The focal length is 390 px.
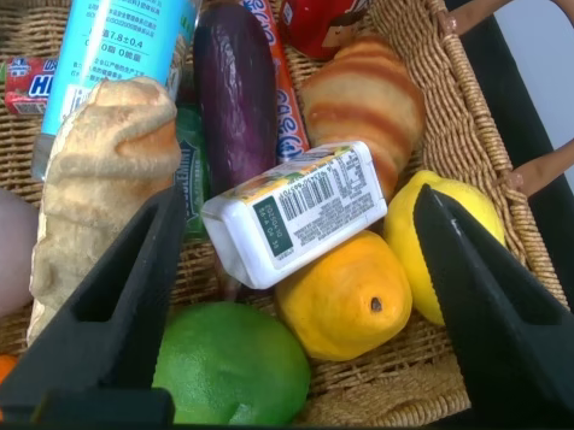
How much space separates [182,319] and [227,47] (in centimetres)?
15.2

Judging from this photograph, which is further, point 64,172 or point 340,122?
point 340,122

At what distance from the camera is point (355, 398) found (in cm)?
20.6

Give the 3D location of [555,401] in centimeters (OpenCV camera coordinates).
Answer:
(4.5, 3.1, 6.7)

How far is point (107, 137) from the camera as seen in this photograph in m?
0.114

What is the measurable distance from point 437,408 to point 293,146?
15.9 cm

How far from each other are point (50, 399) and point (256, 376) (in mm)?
118

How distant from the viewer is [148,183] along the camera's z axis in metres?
0.124

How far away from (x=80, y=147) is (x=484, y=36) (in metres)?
0.354

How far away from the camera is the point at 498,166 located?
0.233 meters

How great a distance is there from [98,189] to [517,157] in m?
0.315

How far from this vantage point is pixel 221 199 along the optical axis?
18.1cm

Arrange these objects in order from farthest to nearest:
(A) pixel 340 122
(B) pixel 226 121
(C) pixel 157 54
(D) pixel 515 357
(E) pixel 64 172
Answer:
(A) pixel 340 122
(B) pixel 226 121
(C) pixel 157 54
(E) pixel 64 172
(D) pixel 515 357

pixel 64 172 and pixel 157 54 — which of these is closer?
pixel 64 172

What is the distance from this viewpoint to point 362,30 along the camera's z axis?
30.4 cm

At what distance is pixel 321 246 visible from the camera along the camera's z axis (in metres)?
0.182

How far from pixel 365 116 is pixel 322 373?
154 millimetres

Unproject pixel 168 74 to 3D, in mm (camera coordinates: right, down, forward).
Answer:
(-60, -71, 194)

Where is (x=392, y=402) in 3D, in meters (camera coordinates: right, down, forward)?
(0.052, 0.092, 0.192)

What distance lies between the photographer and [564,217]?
1.019 feet

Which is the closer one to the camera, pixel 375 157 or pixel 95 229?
pixel 95 229

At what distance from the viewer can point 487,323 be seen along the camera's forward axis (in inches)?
3.43

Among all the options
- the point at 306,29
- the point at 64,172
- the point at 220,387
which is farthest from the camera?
the point at 306,29
